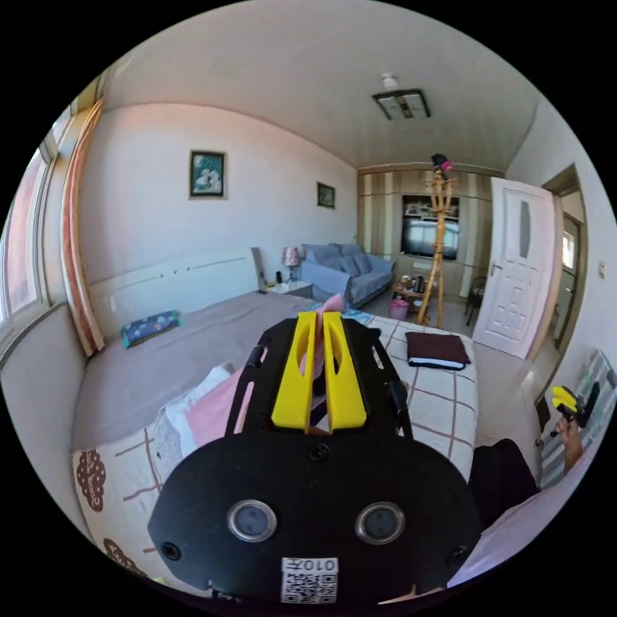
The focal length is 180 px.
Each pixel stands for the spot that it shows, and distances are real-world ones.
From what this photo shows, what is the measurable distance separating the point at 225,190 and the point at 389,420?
2411 mm

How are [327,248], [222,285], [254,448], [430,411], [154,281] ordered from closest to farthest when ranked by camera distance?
[254,448] → [430,411] → [154,281] → [222,285] → [327,248]

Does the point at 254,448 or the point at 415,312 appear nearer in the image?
the point at 254,448

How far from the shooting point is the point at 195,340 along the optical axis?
3.657 feet

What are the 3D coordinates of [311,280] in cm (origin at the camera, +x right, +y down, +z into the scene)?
(0.4, -48.7, 247.4)

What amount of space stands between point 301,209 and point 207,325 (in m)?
2.22

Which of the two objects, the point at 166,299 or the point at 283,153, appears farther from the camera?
the point at 283,153

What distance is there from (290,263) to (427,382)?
85.59 inches

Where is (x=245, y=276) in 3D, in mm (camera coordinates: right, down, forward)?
(-808, -487, 2104)

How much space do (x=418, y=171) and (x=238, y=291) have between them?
162.35 inches

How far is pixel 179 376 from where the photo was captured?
78.3 cm

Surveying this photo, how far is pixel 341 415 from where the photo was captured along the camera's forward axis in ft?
0.21

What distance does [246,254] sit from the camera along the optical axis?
205.5 cm

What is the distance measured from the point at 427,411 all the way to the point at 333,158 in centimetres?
411.5

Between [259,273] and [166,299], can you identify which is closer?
[166,299]

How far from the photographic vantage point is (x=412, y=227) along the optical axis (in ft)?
10.58

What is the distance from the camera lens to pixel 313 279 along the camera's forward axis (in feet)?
8.03

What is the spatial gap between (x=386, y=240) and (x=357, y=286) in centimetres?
193.0

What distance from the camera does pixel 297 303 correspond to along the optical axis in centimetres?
175.9

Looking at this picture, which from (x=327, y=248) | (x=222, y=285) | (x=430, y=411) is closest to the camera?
(x=430, y=411)

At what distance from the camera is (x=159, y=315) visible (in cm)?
133.6

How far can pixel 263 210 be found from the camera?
2097 mm

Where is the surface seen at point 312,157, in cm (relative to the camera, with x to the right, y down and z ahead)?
(2.7, -271.6, 239.7)
